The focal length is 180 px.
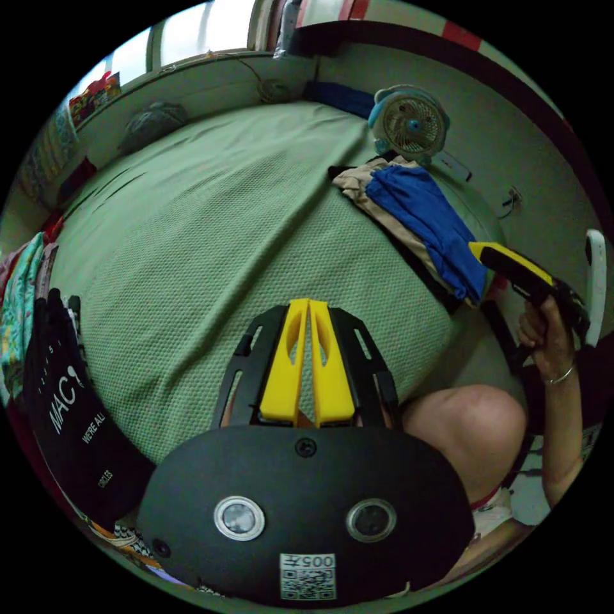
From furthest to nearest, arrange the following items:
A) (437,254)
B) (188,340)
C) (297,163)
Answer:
(297,163)
(437,254)
(188,340)

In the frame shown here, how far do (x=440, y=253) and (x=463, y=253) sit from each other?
0.253 feet

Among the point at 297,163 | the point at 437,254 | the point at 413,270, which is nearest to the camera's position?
the point at 437,254

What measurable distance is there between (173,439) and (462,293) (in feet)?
2.134

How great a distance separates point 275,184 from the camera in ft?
1.361

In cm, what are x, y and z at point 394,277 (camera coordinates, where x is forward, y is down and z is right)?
(35.8, -7.3, 18.7)

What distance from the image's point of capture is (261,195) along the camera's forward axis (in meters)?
0.397

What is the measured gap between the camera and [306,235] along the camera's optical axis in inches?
14.27

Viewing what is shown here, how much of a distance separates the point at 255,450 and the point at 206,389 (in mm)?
276

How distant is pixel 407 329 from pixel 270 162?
0.593 meters

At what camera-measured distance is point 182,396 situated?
248 mm

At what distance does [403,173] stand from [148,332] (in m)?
0.740

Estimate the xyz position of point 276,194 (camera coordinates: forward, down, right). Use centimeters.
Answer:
(40.1, -30.2, -8.1)

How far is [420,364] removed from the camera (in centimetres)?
31.9

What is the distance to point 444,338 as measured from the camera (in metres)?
0.336

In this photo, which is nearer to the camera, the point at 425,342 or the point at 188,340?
the point at 188,340

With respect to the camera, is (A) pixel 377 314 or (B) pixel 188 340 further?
(A) pixel 377 314

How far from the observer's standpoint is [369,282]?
13.71 inches

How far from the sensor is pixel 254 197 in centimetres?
39.3

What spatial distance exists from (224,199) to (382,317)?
18.13 inches

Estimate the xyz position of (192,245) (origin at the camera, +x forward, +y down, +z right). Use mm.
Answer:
(325, -143, -249)

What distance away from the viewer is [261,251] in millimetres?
331

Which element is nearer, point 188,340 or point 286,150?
point 188,340
